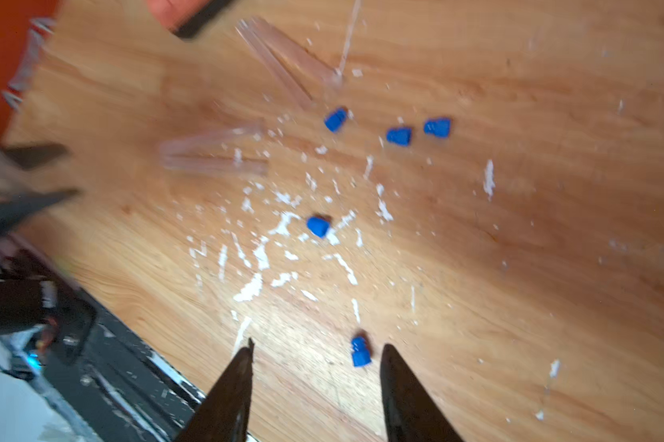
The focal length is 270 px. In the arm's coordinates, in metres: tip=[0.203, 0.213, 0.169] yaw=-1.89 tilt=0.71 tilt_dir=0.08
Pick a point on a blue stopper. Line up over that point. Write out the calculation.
Blue stopper: pixel (319, 226)
Where the gripper would land: (374, 300)
Error right in the image ≈ -0.049 m
Error up in the image ≈ 0.064 m
Image right, in the arm's axes = (cos(yaw), sin(yaw)) = (cos(-1.89), sin(-1.89)) = (-0.314, -0.949)
Image up, in the arm's axes = (-sin(yaw), cos(yaw)) = (0.949, -0.314)
Move = error right * image right + error up * image up = -0.049 * (-0.314, -0.949) + 0.064 * (0.949, -0.314) = (0.076, 0.026) m
New position = tip + move = (0.203, 0.213) + (0.076, 0.026) = (0.279, 0.239) m
Length of the move = sqrt(0.076^2 + 0.026^2) = 0.080 m
Lined up before the move (within 0.02 m)? 0.080 >= 0.02, so no
